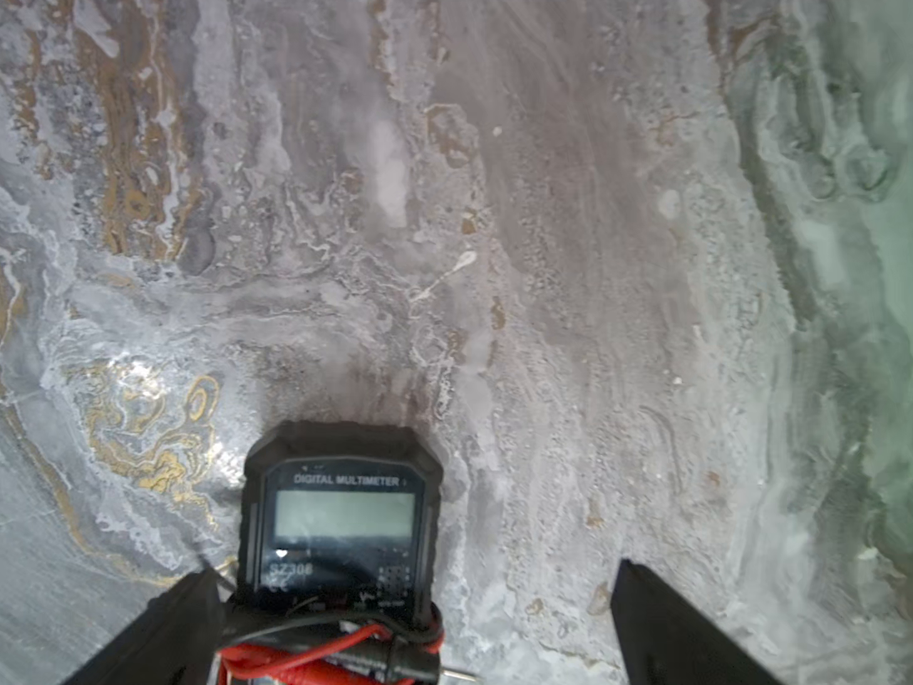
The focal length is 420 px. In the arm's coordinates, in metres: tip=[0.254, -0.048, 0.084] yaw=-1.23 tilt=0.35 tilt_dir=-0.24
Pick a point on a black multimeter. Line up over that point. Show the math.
Black multimeter: pixel (340, 489)
Spot straight below the gripper: (389, 485)
Error right in the image ≈ -0.015 m
Error up in the image ≈ 0.000 m
Image right, in the arm's axes = (cos(yaw), sin(yaw)) = (cos(-1.23), sin(-1.23)) = (0.334, -0.942)
Image up, in the arm's axes = (-sin(yaw), cos(yaw)) = (0.942, 0.334)
Move = error right * image right + error up * image up = -0.015 * (0.334, -0.942) + 0.000 * (0.942, 0.334) = (-0.005, 0.014) m
Target = tip + move = (0.254, -0.048) + (-0.005, 0.014) = (0.249, -0.034) m
Length of the move = sqrt((-0.005)^2 + 0.014^2) = 0.015 m
Lined up to begin with (within 0.02 m)? 0.015 < 0.02, so yes
